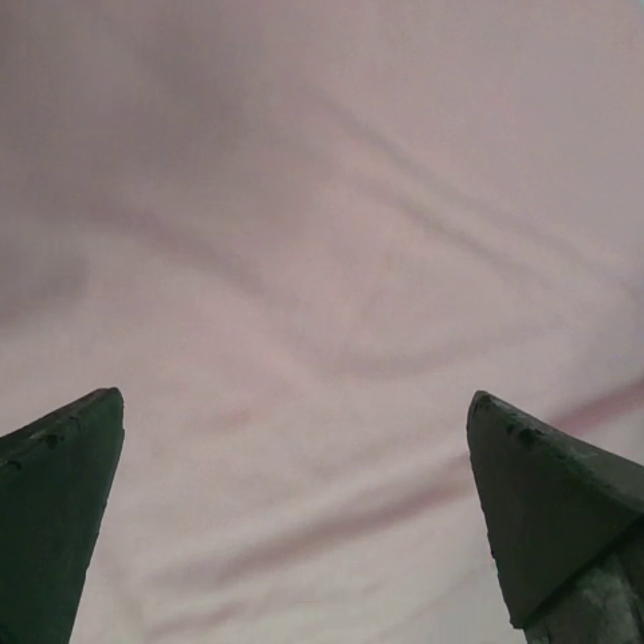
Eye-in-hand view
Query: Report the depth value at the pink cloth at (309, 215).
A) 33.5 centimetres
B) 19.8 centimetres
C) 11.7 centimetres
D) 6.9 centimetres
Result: B
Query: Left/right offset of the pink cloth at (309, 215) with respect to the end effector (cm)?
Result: Right by 0.6 centimetres
